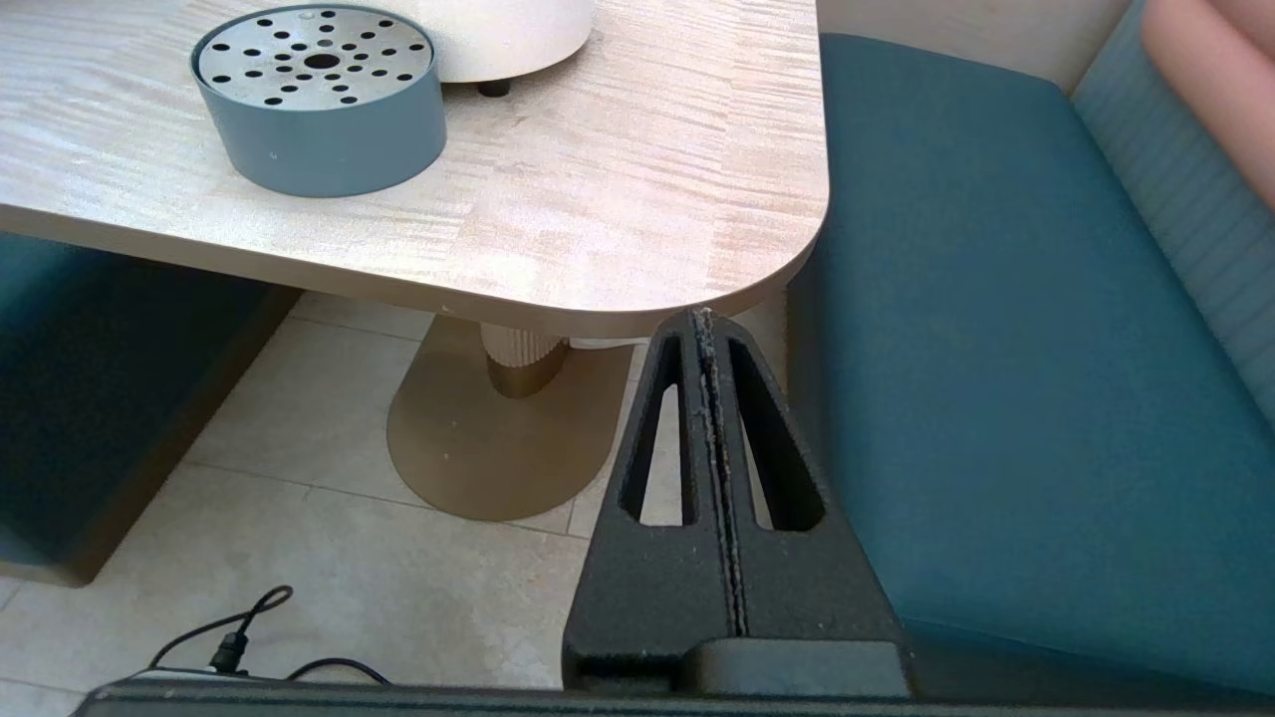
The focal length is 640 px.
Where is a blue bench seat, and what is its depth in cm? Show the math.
Position in the image: (997, 349)
Edges: (801, 336), (1242, 387)
Apparent size = sqrt((1242 - 801)^2 + (387 - 336)^2) = 444 px
Real size: about 55.5 cm
Depth = focal length * real size / apparent size = 640 * 55.5 / 444 = 80.0 cm
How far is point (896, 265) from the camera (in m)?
0.843
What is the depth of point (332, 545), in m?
0.944
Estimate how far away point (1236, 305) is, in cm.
85.1
